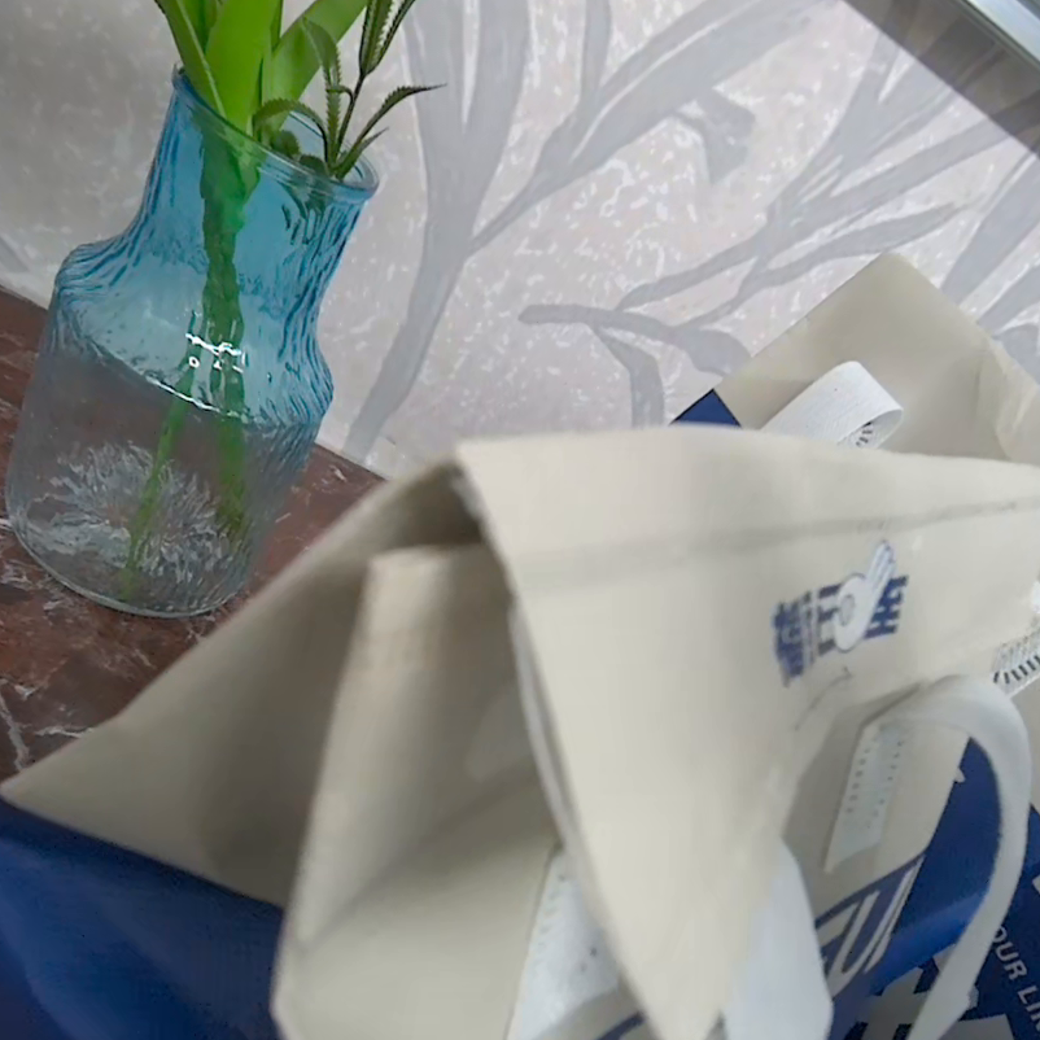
**Need the vase's length. Tell me briefly.**
The true length of the vase, not its pixel size, is 18.9 cm.

